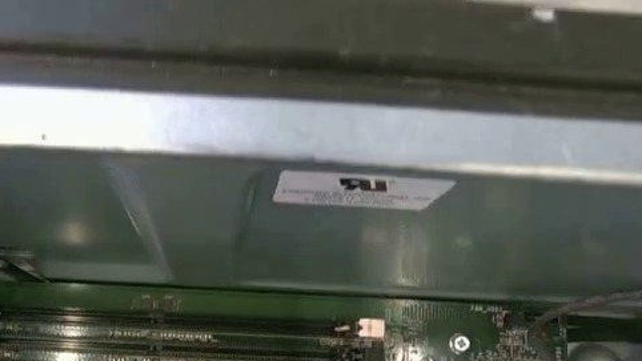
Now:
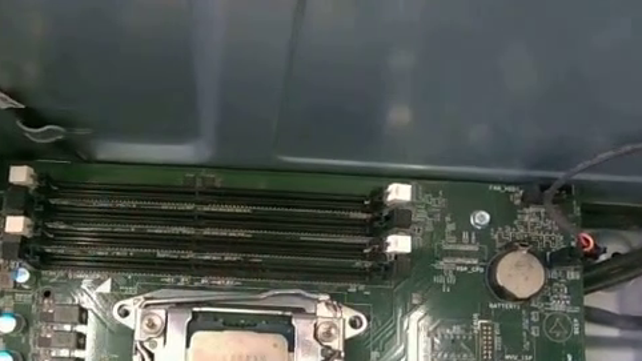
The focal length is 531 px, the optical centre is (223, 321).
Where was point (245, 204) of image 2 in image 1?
[205, 331]
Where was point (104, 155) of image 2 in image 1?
[52, 273]
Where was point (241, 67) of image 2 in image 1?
[187, 235]
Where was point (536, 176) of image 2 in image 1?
[521, 300]
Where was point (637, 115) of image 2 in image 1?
[628, 276]
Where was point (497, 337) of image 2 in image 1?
out of view
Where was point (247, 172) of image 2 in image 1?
[208, 293]
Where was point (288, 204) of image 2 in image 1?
[252, 330]
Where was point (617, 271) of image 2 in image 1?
out of view
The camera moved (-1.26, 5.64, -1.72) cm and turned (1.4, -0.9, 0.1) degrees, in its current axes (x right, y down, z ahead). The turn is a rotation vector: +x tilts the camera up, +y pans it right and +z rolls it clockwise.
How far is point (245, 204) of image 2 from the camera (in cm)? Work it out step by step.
Same point in image 1: (205, 331)
Lens distortion: small
Without the rotation = (205, 331) rotated by (-1.4, 0.9, -0.1) degrees = (213, 344)
Shift in y = 344 − 204 = 140 px
Pixels from centre = 344 − 321 = 23 px
Depth = (focal length × move down − pixels from centre × move ahead) / shift = (531 × 5.64 − 23 × (-1.72)) / 140 = (2994.84 − (-39.56)) / 140 = 3034.4 / 140 = 21.7 cm
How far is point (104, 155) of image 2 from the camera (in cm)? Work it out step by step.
Same point in image 1: (52, 273)
Lens distortion: small
Without the rotation = (52, 273) rotated by (-1.4, 0.9, -0.1) degrees = (61, 287)
Shift in y = 287 − 155 = 132 px
Pixels from centre = 287 − 321 = -34 px
Depth = (focal length × move down − pixels from centre × move ahead) / shift = (531 × 5.64 − (-34) × (-1.72)) / 132 = (2994.84 − 58.48) / 132 = 2936.36 / 132 = 22.2 cm
